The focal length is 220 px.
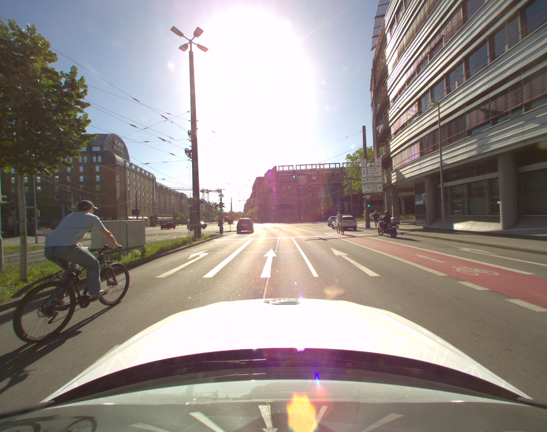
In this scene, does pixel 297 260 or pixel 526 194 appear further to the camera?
pixel 526 194

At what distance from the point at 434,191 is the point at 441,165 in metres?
3.41

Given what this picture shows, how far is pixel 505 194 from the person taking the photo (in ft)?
36.4

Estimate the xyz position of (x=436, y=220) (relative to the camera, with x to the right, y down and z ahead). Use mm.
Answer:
(12762, 364, 16851)

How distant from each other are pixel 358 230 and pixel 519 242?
470 inches

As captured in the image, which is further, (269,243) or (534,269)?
(269,243)

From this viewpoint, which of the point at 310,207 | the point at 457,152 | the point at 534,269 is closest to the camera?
the point at 534,269

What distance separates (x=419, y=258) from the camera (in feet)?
23.7

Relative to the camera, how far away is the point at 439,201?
17123 mm

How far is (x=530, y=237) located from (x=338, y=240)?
28.4 ft

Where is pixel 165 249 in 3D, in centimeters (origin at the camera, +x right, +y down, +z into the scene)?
(-481, 149, 981)

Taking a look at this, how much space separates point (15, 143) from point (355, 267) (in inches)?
360

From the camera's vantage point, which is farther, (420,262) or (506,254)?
(506,254)

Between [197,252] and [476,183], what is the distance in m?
17.5

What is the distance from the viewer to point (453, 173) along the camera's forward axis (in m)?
15.5

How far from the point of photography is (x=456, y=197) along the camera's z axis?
1716 cm

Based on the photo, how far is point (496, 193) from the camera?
1269cm

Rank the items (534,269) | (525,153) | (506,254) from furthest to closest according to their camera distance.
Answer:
(525,153), (506,254), (534,269)

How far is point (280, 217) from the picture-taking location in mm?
79049

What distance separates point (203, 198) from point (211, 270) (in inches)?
1560

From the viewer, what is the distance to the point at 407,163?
63.8 feet

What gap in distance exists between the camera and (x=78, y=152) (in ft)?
18.4

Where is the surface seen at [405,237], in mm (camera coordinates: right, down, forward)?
(8188, 1336, 13320)
